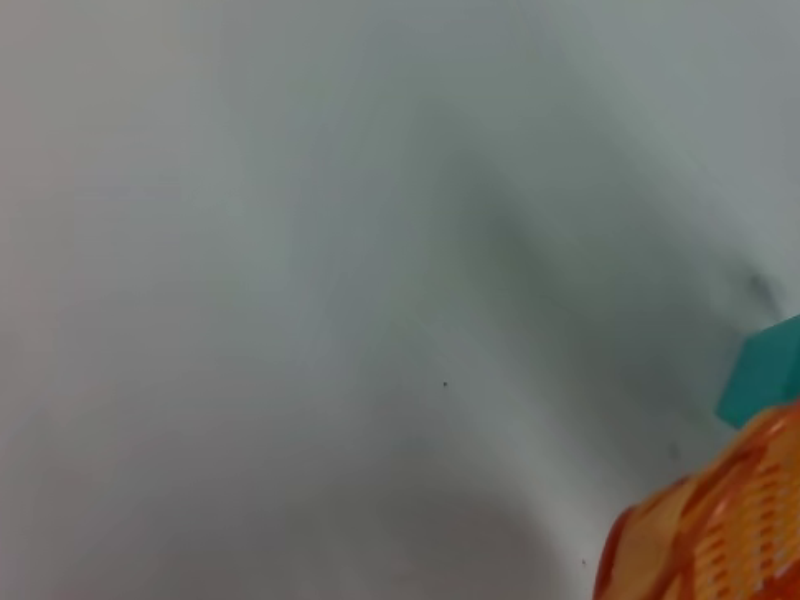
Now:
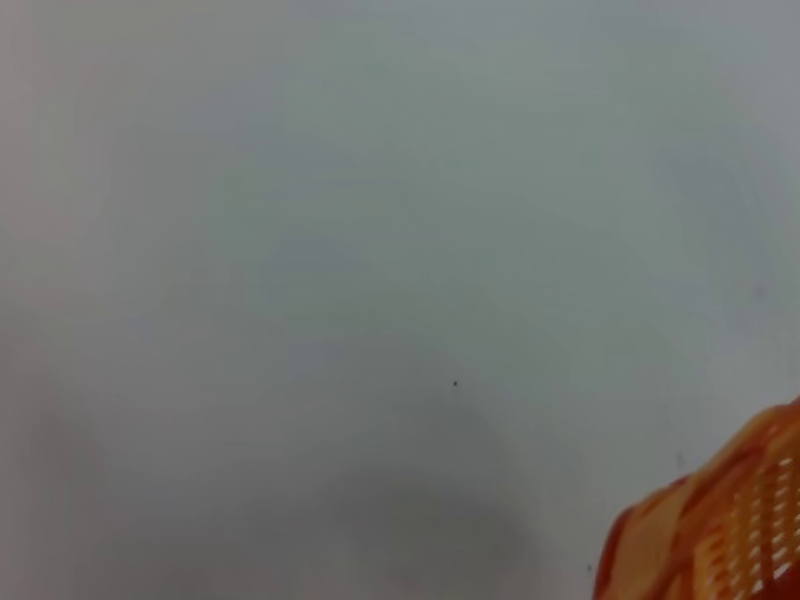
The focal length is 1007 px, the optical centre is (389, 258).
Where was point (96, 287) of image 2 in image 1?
[90, 312]
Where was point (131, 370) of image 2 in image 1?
[126, 392]
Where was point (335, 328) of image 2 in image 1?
[327, 344]
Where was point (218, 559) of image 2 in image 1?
[217, 575]
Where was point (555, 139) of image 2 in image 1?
[542, 147]
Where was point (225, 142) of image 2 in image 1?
[213, 164]
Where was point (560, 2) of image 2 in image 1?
[545, 9]
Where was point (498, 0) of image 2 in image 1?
[483, 10]
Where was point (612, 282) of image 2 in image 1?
[604, 288]
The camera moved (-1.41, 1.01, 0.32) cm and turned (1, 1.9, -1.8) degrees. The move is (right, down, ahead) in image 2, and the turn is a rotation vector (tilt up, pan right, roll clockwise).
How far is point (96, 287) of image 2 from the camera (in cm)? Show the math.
In image 1: (90, 312)
Lens distortion: small
Corrected for the turn = (90, 312) rotated by (-1, -1.9, 1.8) degrees = (51, 320)
Shift in x = 51 - 96 = -45 px
Pixels from centre = 51 - 389 = -338 px
Depth = (focal length * move right - pixels from centre * move ahead) / shift = (1007 * (-1.41) - (-338) * 0.32) / (-45) = (-1419.87 - (-108.16)) / (-45) = -1311.71 / (-45) = 29.1 cm
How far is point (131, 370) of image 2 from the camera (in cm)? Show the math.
In image 1: (126, 392)
Lens distortion: small
Corrected for the turn = (126, 392) rotated by (-1, -1.9, 1.8) degrees = (85, 402)
Shift in x = 85 - 131 = -46 px
Pixels from centre = 85 - 389 = -304 px
Depth = (focal length * move right - pixels from centre * move ahead) / shift = (1007 * (-1.41) - (-304) * 0.32) / (-46) = (-1419.87 - (-97.28)) / (-46) = -1322.59 / (-46) = 28.8 cm
